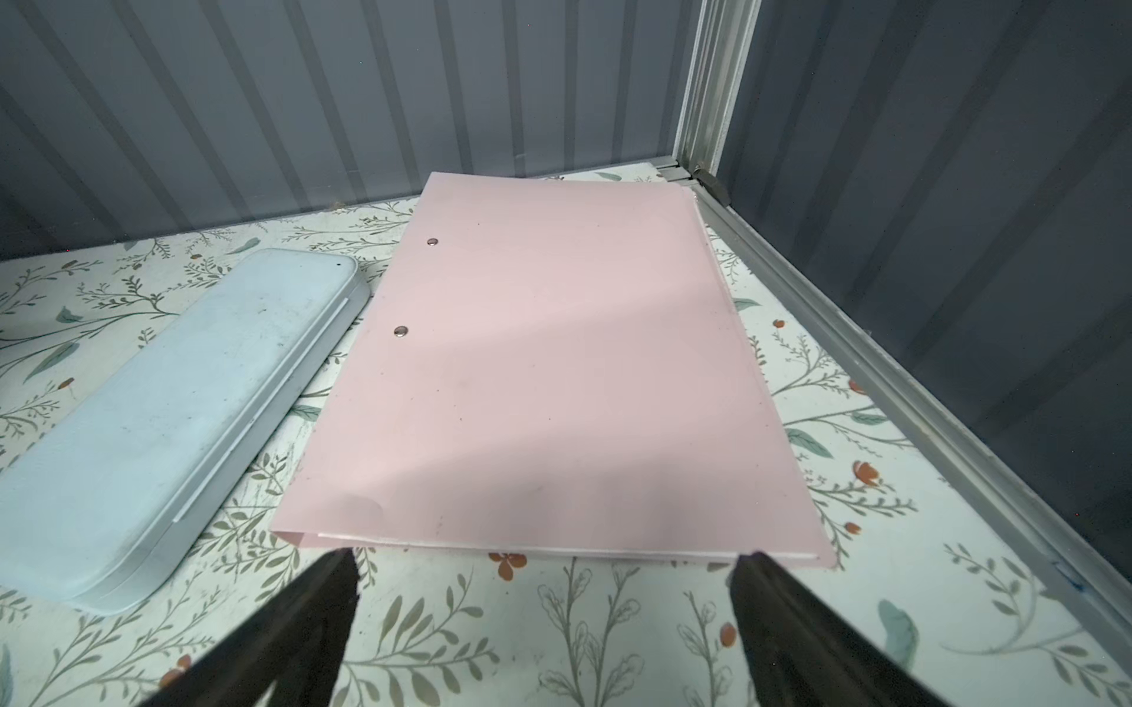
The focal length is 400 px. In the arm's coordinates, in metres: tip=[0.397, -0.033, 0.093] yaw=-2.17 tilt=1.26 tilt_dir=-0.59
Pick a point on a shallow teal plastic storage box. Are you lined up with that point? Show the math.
Shallow teal plastic storage box: at (112, 496)
Going straight down, the gripper lands at: (555, 650)
Gap right in the image ≈ -0.184 m
Gap up in the image ≈ 0.043 m
Image right, in the arm's axes = (cos(yaw), sin(yaw)) = (cos(-2.17), sin(-2.17)) = (-0.564, -0.826)
Image up, in the arm's axes = (-sin(yaw), cos(yaw)) = (0.826, -0.564)
Move = gap right × image right + gap up × image up = -0.184 × (-0.564, -0.826) + 0.043 × (0.826, -0.564) = (0.139, 0.128) m
Goal = tip + move = (0.397, -0.033) + (0.139, 0.128) = (0.536, 0.095) m
Distance to move = √(0.139² + 0.128²) = 0.189 m
Lined up (within 0.02 m)? 0.189 ≥ 0.02, so no
